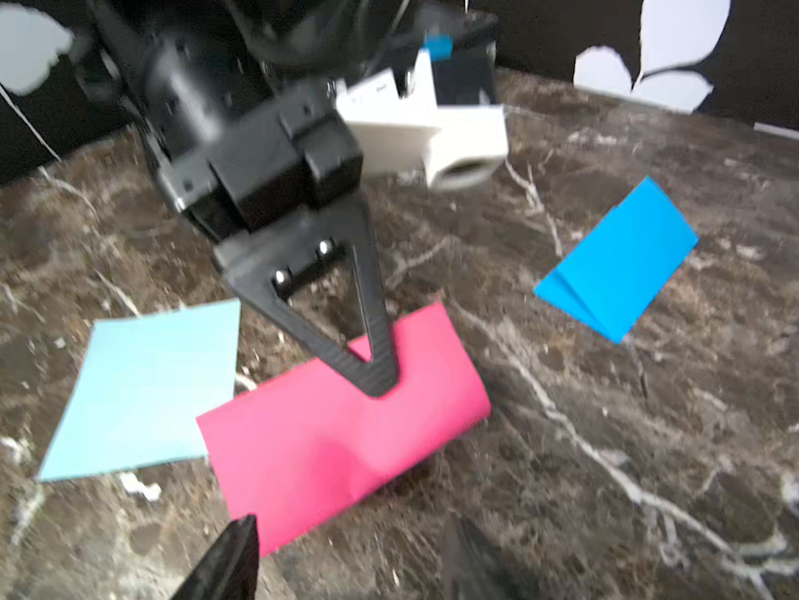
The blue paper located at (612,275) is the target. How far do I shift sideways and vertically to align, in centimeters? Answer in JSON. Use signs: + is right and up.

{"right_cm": 17.5, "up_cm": 0.3}

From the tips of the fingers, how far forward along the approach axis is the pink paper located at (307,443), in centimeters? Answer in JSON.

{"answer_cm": 5.1}

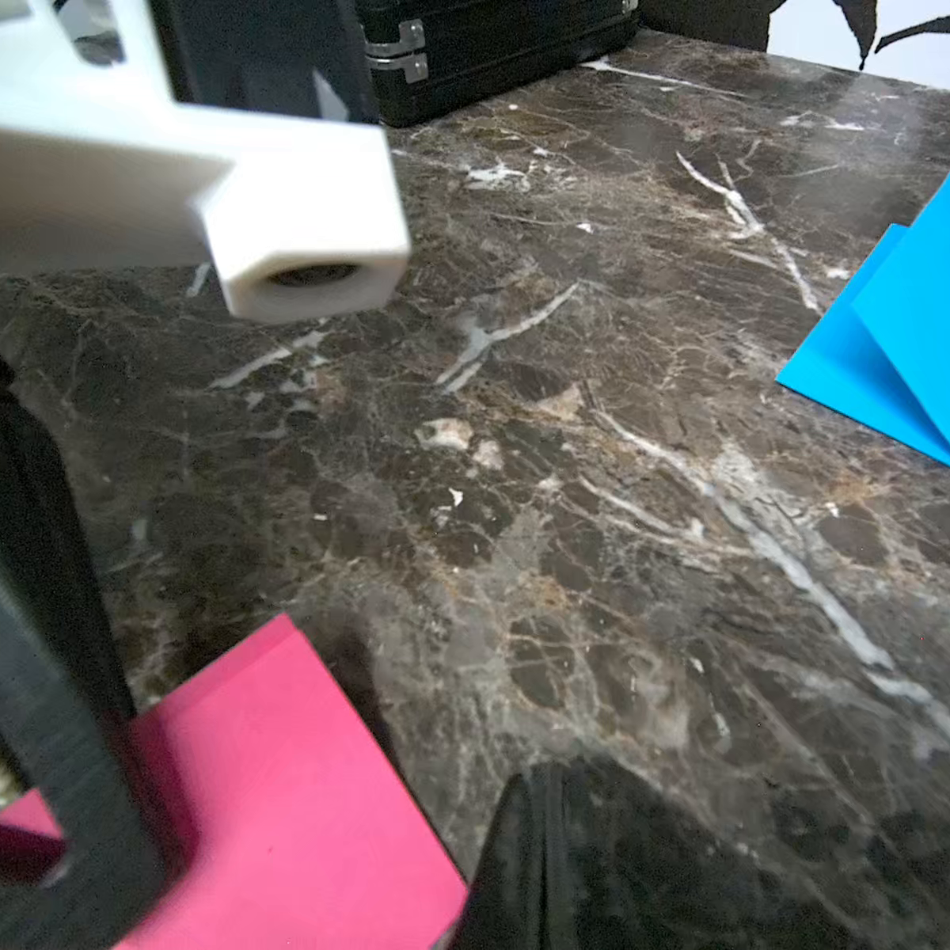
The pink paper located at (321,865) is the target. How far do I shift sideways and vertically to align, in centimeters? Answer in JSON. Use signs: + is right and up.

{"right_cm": -3.6, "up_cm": -0.3}

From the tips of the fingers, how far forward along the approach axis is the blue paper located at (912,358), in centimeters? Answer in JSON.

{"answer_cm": 8.1}

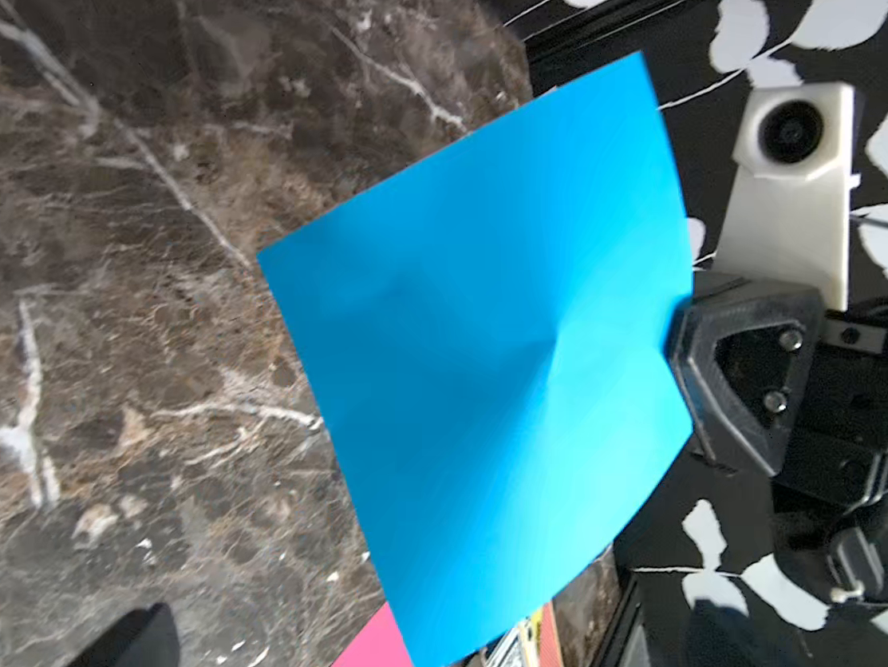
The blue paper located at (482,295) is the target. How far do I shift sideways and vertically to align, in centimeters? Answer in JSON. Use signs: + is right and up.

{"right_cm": 1.1, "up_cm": 4.0}

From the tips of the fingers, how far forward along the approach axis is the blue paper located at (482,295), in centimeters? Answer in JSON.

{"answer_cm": 4.7}

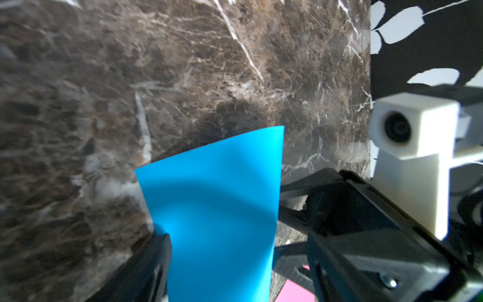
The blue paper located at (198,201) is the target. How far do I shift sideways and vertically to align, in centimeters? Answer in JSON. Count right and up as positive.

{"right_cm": -2.3, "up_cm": 1.5}

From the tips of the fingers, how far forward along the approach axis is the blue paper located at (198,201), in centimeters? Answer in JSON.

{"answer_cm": 1.3}

